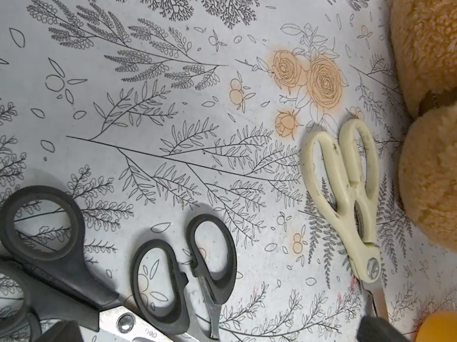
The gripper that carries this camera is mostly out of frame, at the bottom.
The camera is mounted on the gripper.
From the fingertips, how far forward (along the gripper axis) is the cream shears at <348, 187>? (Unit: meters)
0.137

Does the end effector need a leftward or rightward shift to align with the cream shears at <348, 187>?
right

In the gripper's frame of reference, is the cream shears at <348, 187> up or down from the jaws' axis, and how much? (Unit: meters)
down: 0.034

